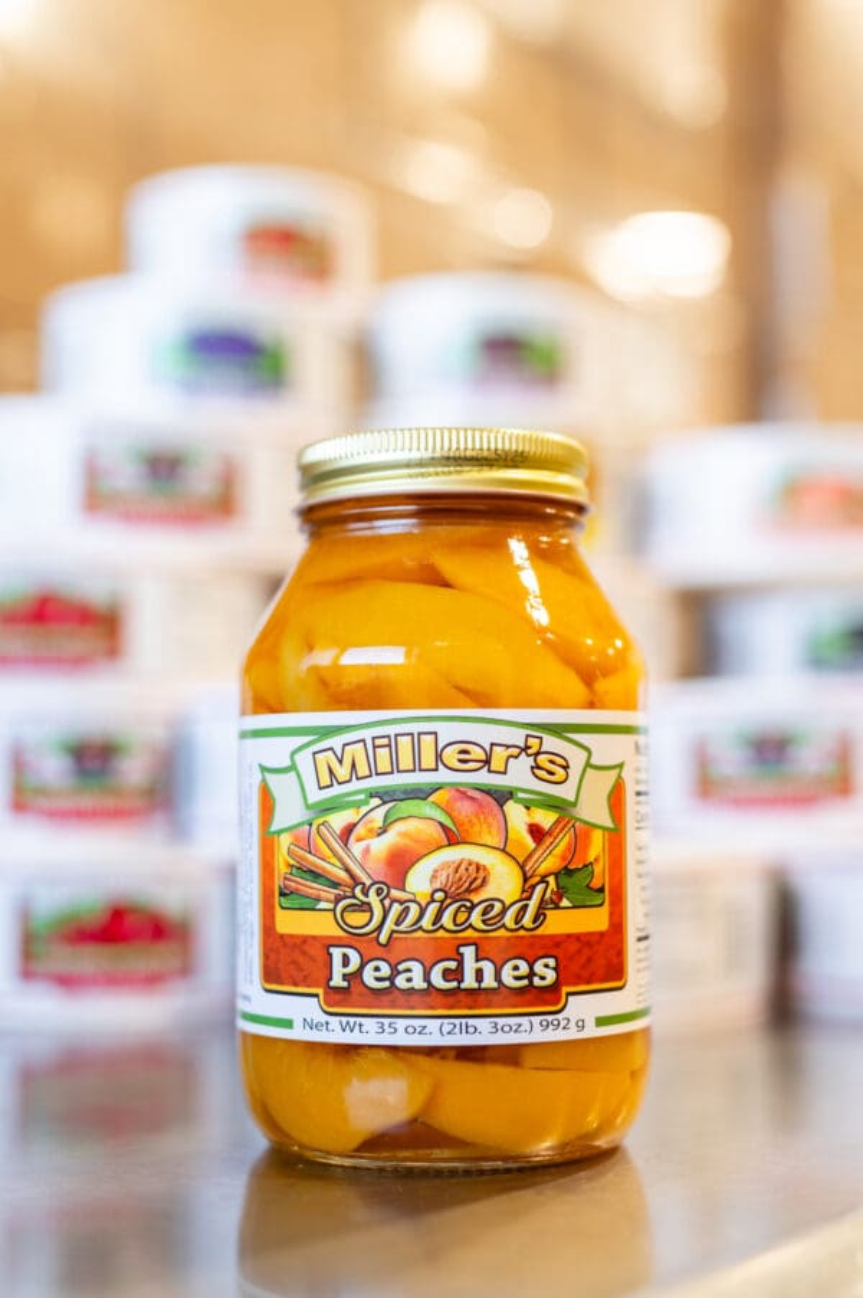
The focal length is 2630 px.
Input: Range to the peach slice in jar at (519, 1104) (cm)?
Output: 61.9cm, roughly.
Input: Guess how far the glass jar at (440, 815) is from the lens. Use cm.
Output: Estimated at 61.5cm.
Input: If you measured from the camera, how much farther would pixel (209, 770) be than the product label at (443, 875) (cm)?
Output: Something like 33.7cm.
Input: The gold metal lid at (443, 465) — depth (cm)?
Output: Its depth is about 63.7cm.
